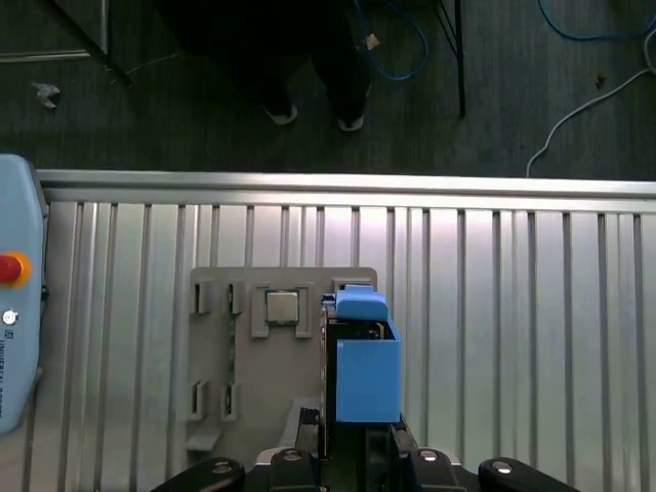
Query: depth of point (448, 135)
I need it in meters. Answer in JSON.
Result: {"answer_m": 1.302}
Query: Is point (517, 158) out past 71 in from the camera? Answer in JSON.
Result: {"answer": false}
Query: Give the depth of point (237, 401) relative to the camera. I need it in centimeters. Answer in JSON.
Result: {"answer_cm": 42.3}
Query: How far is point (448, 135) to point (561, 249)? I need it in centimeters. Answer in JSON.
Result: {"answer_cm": 93.4}
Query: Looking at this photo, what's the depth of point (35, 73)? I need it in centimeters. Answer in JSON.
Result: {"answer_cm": 133.6}
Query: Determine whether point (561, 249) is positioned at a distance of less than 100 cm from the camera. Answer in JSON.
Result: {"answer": true}
